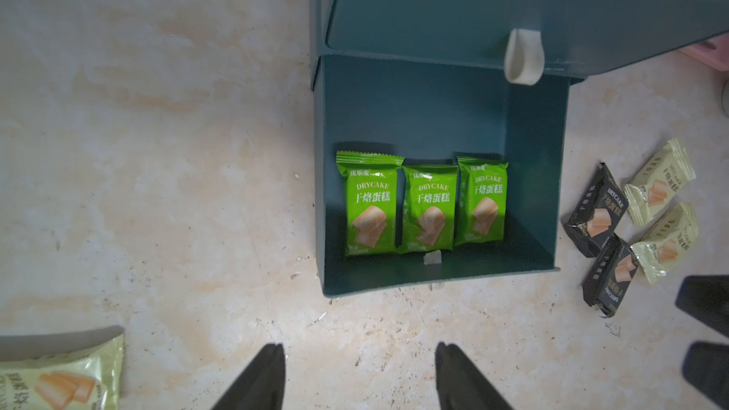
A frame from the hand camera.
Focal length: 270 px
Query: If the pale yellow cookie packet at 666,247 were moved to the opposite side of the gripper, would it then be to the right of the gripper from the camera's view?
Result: no
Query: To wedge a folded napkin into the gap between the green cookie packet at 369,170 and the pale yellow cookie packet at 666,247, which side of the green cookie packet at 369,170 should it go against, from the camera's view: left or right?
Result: right
